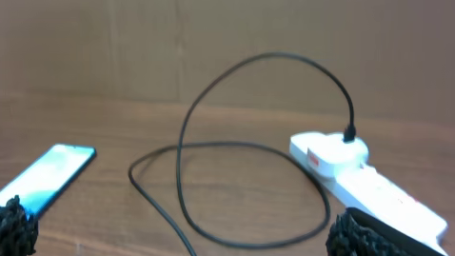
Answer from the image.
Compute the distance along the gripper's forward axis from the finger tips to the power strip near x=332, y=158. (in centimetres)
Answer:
23.9cm.
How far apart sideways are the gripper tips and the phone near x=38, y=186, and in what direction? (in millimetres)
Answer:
Left by 197mm.
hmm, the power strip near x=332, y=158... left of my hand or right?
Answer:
Right.
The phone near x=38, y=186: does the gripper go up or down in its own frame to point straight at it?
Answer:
Down.
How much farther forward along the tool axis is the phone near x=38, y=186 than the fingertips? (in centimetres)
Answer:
24.8cm.
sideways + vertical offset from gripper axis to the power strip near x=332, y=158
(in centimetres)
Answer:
Right by 16.9cm, down by 13.5cm.
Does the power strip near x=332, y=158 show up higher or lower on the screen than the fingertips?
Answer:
Higher.
